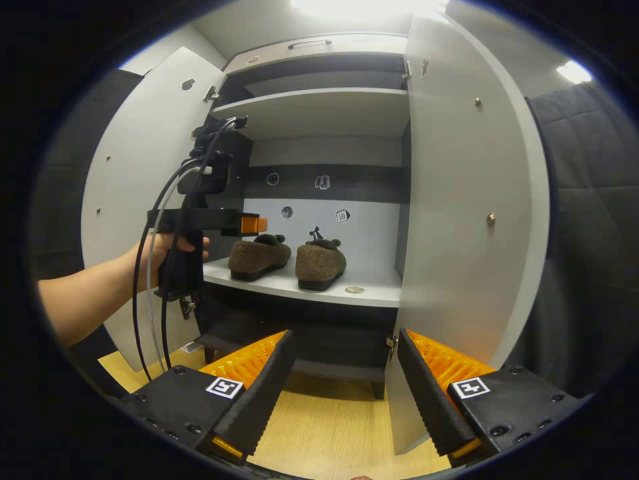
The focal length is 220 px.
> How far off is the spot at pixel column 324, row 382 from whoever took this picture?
Somewhere near 426 mm.
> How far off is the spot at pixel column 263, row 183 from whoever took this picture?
Somewhere near 655 mm.
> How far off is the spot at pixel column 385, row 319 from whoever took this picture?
Somewhere near 569 mm.
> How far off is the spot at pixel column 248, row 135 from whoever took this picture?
Somewhere near 584 mm.
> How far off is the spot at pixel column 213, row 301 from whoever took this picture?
Somewhere near 497 mm.
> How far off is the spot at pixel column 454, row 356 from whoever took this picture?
Somewhere near 81 mm.
